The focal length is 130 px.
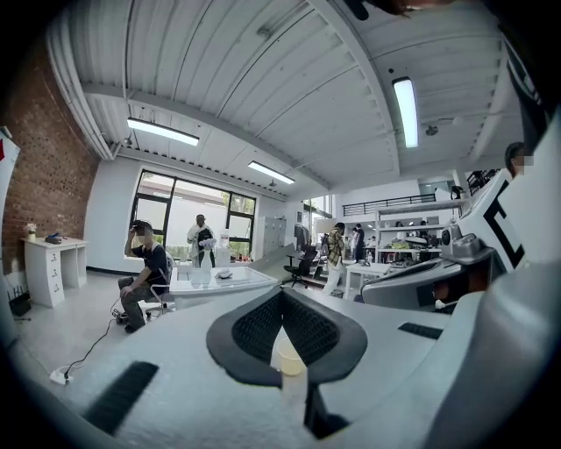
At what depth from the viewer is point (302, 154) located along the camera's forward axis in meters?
2.54

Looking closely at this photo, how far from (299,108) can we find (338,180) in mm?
2489

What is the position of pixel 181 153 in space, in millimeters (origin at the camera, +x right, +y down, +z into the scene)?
(-2289, -1563, 2438)

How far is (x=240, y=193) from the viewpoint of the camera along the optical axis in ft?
13.94

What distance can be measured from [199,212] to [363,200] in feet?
26.69

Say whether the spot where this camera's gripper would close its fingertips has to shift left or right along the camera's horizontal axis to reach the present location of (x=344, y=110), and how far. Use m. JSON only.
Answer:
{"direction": "right", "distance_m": 0.877}

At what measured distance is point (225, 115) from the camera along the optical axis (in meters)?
1.58

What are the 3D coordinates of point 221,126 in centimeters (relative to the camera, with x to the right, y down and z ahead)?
(-89.1, -143.7, 165.6)

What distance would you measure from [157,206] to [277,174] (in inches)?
122.27

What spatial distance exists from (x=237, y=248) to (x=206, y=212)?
1.51 metres

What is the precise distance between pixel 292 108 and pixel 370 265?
261.3 cm

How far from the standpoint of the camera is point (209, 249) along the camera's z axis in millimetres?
1106

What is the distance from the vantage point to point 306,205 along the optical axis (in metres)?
6.12

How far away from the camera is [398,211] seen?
238.3 centimetres

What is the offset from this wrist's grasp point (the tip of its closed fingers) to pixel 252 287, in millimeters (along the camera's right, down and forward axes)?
(-213, 438, 810)

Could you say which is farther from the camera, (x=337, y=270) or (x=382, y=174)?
(x=382, y=174)

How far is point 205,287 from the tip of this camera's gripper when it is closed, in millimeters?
884

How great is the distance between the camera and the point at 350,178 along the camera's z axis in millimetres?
3317

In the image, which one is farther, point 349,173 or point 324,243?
point 349,173

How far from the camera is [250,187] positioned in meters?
4.12

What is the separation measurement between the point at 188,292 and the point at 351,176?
3.92m

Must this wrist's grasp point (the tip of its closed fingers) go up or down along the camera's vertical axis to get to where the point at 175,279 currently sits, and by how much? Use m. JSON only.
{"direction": "down", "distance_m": 0.357}

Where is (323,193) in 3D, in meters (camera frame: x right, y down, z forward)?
(1.366, -0.886, 3.993)

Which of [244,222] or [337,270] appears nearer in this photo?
[337,270]

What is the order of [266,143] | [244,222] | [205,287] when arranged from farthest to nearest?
1. [244,222]
2. [266,143]
3. [205,287]

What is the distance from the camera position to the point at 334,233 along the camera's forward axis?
2.15 meters

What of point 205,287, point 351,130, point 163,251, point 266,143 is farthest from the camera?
point 266,143
